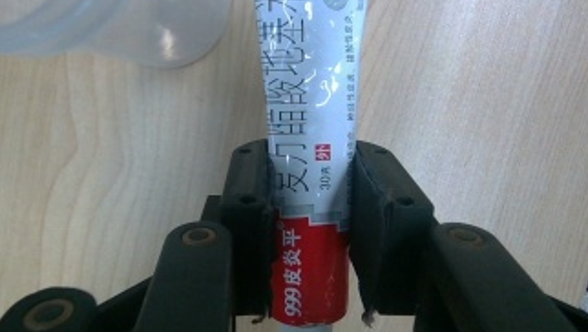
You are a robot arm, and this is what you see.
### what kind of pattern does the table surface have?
it has a pale wood grain pattern.

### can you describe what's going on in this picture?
a black gripper is holding a silvery white and red tube with chinese writing on it, above a light wood-look surface. part of a clear, cloudy plastic container shows in the top left corner.

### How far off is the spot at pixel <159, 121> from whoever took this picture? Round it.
18 cm

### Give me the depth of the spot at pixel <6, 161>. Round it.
19 cm

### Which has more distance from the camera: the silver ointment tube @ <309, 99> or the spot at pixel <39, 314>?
The silver ointment tube @ <309, 99>

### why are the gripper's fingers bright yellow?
they're not yellow, they're black.

